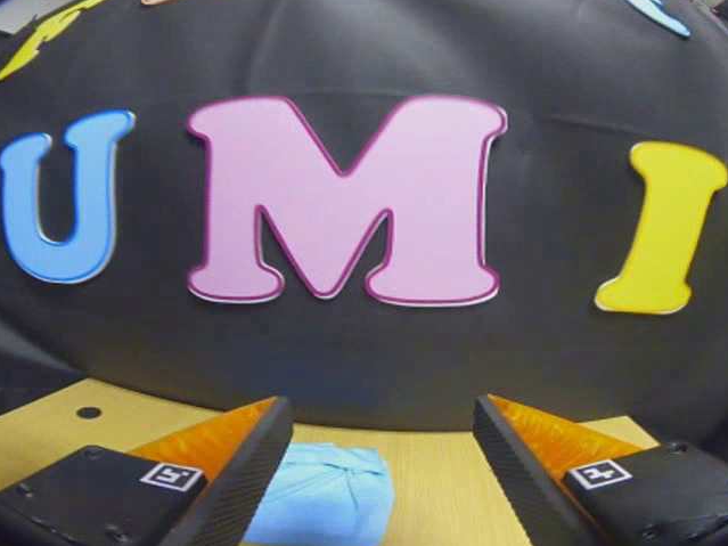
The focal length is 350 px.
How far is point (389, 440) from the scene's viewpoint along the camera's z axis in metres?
0.525

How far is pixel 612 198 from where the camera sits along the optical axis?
0.337m

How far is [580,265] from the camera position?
1.222 feet

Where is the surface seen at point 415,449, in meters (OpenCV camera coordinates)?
(0.083, 0.335, 0.501)

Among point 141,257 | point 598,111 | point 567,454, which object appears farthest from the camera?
point 141,257

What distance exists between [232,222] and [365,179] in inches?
6.27

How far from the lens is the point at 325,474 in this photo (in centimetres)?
42.2

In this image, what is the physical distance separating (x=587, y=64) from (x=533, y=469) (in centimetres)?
48.4

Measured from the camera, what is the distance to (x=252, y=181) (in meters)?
0.355

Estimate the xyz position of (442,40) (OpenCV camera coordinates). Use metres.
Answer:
(0.085, -0.303, 0.293)

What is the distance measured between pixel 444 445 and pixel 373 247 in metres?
0.411

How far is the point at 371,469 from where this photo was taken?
17.12 inches

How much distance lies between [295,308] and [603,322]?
1.393ft

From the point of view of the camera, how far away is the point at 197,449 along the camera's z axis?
0.089 m

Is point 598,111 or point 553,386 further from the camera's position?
point 553,386

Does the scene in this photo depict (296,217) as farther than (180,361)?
No

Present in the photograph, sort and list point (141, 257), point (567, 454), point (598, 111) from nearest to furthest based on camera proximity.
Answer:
point (567, 454) → point (598, 111) → point (141, 257)

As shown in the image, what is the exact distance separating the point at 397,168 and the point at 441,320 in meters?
0.209

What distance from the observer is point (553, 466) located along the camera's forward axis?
2.91 inches

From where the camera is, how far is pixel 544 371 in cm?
43.6

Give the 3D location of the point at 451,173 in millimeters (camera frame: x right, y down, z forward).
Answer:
(92, -120, 345)

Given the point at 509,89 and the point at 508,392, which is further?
the point at 508,392

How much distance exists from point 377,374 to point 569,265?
0.300 meters
